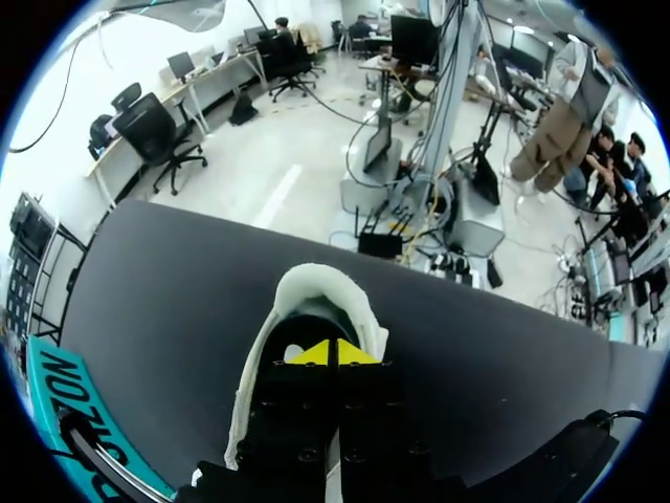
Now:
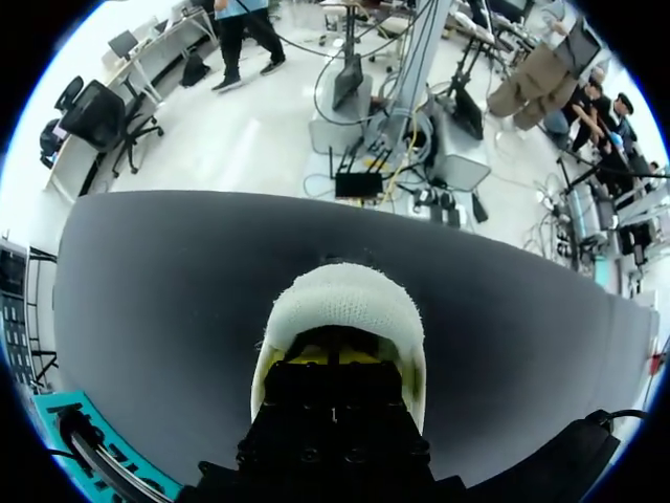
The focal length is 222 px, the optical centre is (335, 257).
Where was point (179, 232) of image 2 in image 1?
[215, 250]
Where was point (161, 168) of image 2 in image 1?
[200, 196]
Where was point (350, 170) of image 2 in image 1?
[373, 231]
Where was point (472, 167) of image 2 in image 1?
[488, 232]
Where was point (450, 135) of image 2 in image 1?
[469, 201]
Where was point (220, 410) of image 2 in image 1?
[212, 395]
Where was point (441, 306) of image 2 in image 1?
[414, 339]
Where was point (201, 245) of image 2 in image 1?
[231, 264]
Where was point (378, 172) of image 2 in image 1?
[399, 235]
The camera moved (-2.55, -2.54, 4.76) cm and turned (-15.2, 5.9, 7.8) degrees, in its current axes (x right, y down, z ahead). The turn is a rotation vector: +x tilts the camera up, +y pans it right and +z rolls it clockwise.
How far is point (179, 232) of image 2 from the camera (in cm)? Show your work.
Same point in image 1: (215, 250)
Lens distortion: too large to triangulate
Estimated depth ≈ 18.4 cm
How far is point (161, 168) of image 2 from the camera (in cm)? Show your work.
Same point in image 1: (200, 196)
Lens distortion: too large to triangulate
Estimated depth ≈ 112.1 cm
